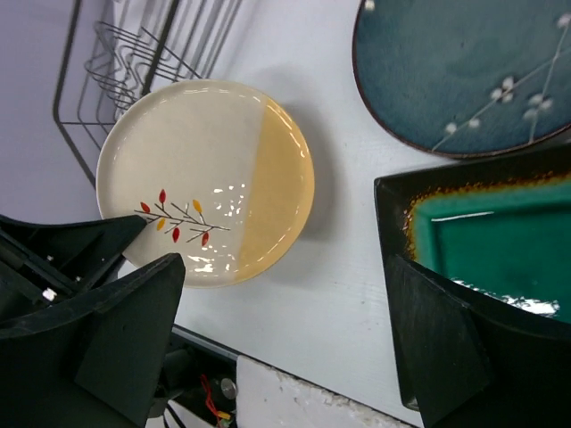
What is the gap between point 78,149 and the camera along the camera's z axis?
66.3cm

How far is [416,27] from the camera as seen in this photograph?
30.3cm

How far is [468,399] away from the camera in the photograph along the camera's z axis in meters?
0.081

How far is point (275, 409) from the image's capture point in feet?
1.434

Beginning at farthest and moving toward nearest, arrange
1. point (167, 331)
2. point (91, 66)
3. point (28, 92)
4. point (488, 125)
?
point (91, 66) > point (28, 92) > point (488, 125) > point (167, 331)

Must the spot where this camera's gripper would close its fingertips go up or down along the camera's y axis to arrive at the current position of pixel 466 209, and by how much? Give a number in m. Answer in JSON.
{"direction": "up", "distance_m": 0.024}

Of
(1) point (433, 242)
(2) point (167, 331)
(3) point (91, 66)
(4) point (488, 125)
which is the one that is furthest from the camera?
(3) point (91, 66)

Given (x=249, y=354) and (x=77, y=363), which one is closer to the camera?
(x=77, y=363)

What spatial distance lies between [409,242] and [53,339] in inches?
11.26

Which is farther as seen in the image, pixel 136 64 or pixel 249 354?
pixel 136 64

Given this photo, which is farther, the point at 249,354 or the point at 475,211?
the point at 249,354

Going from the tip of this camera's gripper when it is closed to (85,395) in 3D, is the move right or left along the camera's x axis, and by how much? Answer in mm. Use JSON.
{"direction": "left", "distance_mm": 45}

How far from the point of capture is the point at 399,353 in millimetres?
313

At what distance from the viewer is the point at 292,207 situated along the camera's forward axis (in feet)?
1.091

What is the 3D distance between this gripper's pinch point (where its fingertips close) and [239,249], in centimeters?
19.4

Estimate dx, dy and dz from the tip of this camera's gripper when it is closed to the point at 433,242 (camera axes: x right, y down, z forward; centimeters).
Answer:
(12.9, 0.4, 15.1)

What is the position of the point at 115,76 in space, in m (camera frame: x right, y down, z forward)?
(-0.321, -0.263, 0.670)

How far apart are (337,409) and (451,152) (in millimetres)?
291

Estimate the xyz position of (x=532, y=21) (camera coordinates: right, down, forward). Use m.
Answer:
(0.182, -0.139, 0.254)

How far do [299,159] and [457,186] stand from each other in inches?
5.44

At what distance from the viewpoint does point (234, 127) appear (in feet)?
1.155

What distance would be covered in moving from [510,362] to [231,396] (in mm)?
492

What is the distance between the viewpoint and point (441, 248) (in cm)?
29.6

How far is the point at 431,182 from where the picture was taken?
0.951 ft

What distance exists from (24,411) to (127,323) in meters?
0.035

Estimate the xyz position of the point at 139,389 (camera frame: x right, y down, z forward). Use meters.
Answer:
(-0.044, 0.054, 0.107)

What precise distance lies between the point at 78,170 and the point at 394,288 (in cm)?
69.0
